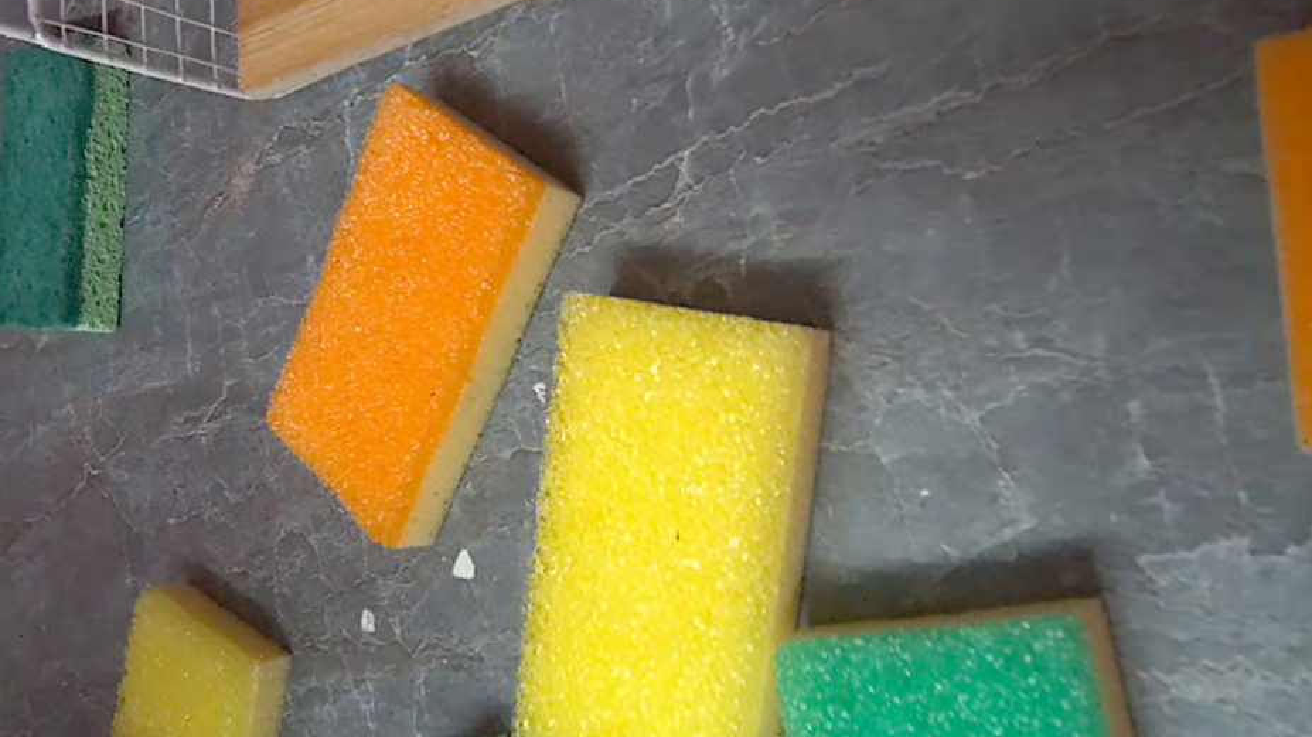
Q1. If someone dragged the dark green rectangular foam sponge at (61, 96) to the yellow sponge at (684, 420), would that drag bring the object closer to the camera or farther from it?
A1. closer

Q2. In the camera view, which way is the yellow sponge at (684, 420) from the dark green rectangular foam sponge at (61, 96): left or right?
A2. right

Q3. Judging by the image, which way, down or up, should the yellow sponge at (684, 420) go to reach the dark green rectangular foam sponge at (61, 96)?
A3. up

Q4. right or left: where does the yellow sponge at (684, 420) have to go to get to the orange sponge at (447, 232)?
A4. left

